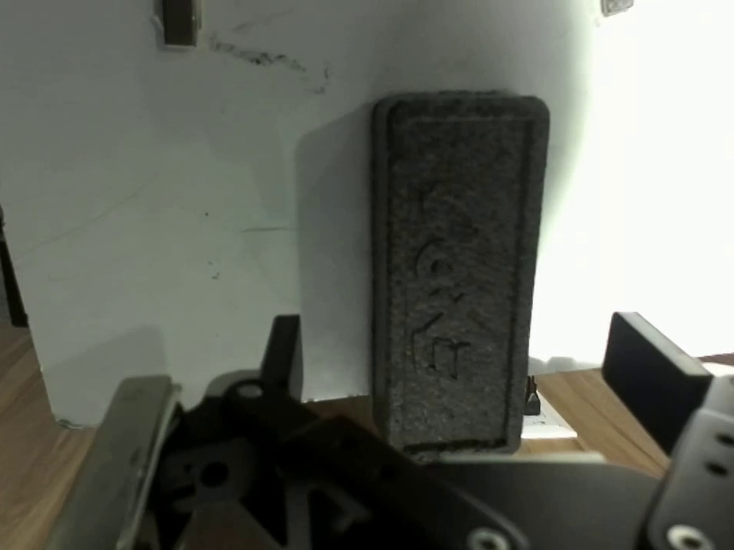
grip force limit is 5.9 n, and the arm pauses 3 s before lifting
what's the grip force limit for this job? the grip force limit is 5.9 n.
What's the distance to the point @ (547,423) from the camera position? roughly 74.8 centimetres
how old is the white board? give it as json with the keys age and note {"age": null, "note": "can't tell from a photo"}
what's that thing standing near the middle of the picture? it's a dark grey rounded block with raised markings on its face, maybe a board eraser.
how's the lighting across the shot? uneven, blown out on the right
